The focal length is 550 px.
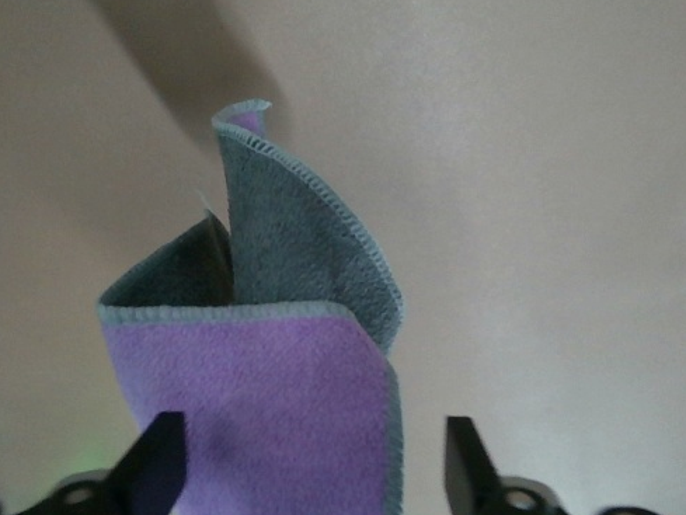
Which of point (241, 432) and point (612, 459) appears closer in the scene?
point (241, 432)

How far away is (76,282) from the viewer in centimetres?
41.1

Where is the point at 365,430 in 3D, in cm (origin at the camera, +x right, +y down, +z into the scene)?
(0.6, 4.6, 14.5)

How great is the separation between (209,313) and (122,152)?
0.755ft

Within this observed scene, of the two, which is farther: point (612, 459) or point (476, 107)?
point (612, 459)

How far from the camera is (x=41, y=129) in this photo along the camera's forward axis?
0.329 meters

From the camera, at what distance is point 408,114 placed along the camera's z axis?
0.347 meters

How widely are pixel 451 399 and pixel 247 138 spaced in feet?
1.529

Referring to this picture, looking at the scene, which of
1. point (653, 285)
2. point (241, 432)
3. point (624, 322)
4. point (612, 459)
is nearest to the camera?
point (241, 432)

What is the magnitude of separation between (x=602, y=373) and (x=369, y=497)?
510 millimetres

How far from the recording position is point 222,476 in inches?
6.25

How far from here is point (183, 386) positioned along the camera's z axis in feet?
0.524

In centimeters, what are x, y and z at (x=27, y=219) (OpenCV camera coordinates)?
(-21.5, -2.6, 36.9)

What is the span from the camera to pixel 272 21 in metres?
0.301

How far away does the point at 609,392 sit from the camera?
1.966 feet

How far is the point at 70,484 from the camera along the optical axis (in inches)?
4.56

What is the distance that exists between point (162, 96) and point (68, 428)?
0.365 metres

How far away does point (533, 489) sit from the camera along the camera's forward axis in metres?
0.115

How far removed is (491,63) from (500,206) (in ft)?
0.373

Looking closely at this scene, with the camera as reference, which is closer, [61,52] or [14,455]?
[61,52]

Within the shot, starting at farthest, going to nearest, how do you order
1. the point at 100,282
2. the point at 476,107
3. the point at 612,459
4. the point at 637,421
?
the point at 612,459 > the point at 637,421 > the point at 100,282 > the point at 476,107

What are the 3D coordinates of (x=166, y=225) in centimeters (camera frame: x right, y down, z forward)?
(-12.5, -2.3, 38.5)

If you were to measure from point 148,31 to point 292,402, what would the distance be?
0.782ft
